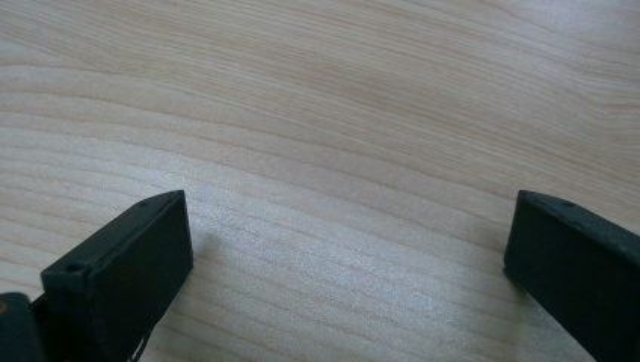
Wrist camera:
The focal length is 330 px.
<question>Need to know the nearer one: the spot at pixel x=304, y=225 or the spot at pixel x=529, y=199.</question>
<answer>spot at pixel x=529, y=199</answer>
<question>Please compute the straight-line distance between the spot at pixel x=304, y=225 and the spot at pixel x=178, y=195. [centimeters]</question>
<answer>3.9</answer>
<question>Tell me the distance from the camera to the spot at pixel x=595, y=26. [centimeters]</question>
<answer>14.1</answer>
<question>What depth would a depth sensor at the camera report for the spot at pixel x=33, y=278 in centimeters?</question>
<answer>9.4</answer>
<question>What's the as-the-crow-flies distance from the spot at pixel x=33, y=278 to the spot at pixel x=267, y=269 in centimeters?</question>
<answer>6.8</answer>
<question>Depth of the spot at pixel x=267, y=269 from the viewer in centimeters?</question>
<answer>9.5</answer>
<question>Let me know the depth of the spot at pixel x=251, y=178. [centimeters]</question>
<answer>10.9</answer>
